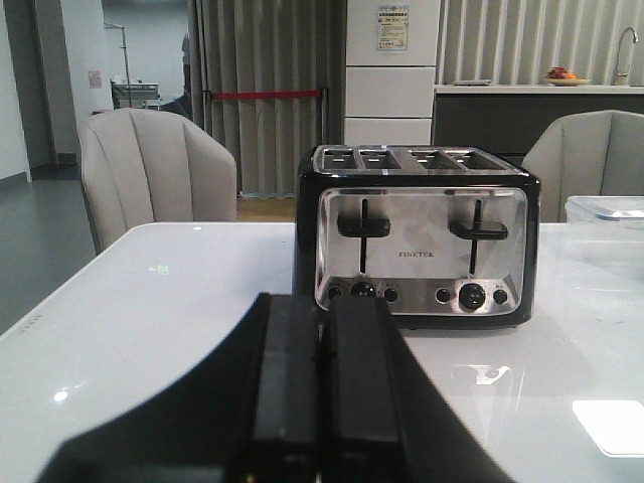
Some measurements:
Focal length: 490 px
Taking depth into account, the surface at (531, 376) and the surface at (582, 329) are thirteen centimetres apart.
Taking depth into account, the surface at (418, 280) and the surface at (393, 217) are seven centimetres apart.
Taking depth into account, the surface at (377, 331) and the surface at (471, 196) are forty-two centimetres apart.
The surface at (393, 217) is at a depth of fifty-one centimetres.
